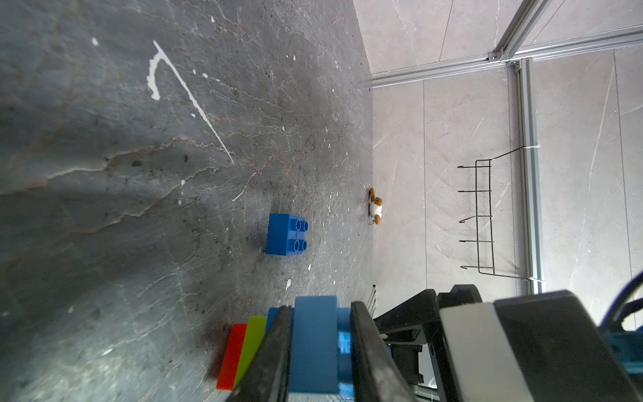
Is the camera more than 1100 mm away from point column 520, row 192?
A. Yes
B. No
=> B
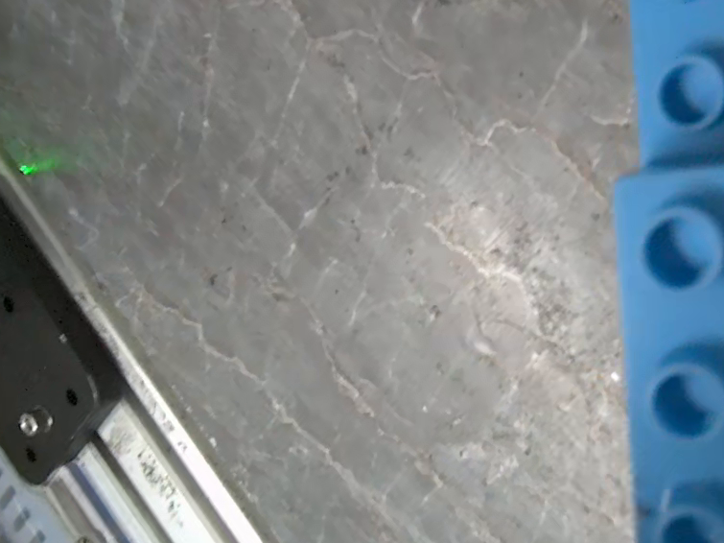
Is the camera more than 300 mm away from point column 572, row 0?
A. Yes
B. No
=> B
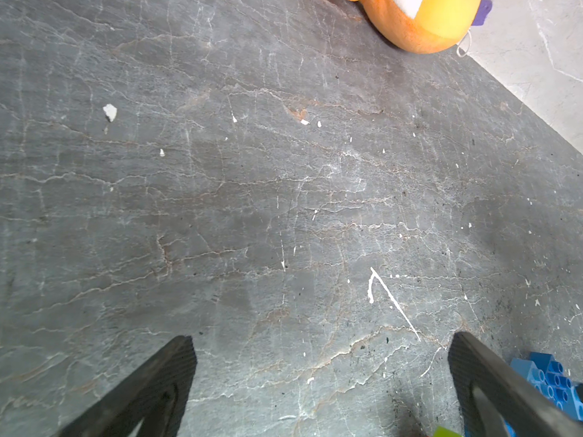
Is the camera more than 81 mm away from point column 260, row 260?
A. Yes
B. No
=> A
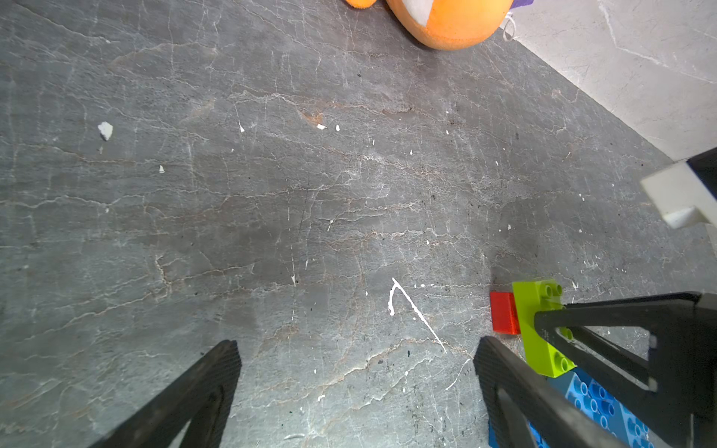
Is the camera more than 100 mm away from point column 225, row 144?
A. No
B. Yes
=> B
